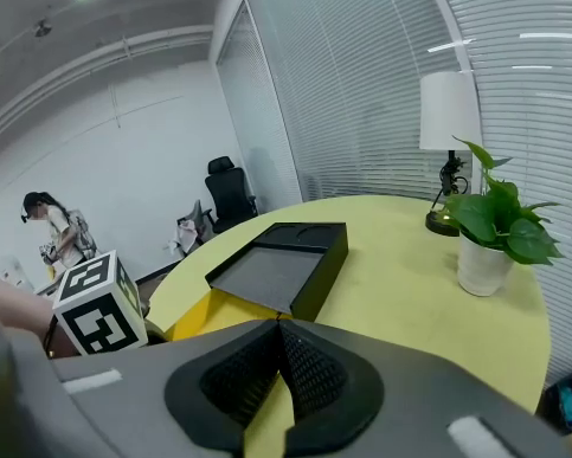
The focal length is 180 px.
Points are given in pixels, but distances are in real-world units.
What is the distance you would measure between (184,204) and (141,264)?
1.06m

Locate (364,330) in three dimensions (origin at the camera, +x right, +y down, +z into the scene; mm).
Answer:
(115, 149, 232)

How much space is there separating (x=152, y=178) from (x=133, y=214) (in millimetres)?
542

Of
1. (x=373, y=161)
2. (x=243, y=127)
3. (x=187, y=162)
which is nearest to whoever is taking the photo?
(x=373, y=161)

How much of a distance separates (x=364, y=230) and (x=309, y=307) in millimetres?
342

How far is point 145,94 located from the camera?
1534 mm

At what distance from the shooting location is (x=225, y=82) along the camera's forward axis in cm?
167.2

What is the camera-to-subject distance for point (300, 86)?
91.3 cm

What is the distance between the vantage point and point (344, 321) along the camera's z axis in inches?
10.15

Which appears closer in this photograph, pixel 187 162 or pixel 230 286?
pixel 230 286

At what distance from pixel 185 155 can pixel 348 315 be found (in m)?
2.44

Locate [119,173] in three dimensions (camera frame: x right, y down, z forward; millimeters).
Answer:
(-2070, -693, 1669)

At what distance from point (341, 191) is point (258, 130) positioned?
1032 mm

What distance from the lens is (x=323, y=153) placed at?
40.11 inches

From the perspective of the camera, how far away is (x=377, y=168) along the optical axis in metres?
0.77

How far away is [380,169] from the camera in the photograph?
75.9 cm

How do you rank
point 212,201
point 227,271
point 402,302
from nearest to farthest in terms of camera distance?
point 402,302
point 227,271
point 212,201

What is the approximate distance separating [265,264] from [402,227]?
39.7 centimetres

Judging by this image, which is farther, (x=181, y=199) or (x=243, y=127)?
(x=181, y=199)

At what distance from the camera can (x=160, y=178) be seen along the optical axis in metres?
1.92

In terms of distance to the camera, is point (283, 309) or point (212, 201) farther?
point (212, 201)

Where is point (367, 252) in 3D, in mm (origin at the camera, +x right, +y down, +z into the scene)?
(195, 57, 406)

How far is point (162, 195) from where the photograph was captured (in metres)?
1.99
